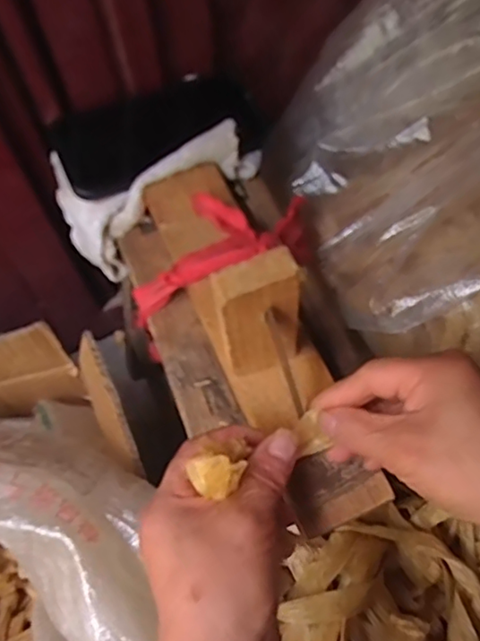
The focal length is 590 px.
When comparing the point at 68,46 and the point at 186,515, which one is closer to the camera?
the point at 186,515

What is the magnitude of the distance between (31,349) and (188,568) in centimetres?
32.0

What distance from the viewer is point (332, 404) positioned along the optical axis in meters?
0.323

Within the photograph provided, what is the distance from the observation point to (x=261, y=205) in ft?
1.535

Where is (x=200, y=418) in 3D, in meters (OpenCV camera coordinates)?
(-0.026, 0.065, 0.387)

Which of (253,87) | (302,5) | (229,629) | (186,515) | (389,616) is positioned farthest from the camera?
(253,87)

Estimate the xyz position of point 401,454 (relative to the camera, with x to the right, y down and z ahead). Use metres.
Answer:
(0.077, 0.064, 0.277)

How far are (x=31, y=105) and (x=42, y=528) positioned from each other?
1.069 feet

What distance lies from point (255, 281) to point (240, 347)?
59mm

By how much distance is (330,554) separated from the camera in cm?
51.6

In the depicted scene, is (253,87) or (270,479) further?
(253,87)

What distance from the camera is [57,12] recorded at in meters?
0.432

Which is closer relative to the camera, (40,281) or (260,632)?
(260,632)

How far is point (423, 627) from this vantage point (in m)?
0.485

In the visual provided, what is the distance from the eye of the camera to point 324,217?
501 millimetres

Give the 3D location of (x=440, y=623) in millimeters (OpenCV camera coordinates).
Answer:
(182, 276, 525)

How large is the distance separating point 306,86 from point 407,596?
47.4 centimetres

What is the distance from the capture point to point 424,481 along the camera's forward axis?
0.892 ft

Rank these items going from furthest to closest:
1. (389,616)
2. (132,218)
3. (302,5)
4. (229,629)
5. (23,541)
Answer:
(302,5) → (389,616) → (132,218) → (23,541) → (229,629)

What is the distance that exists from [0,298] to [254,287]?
0.424 metres

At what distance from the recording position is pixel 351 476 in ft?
1.099

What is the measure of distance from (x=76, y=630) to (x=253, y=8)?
1.671 ft

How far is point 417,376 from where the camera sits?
28.7 cm
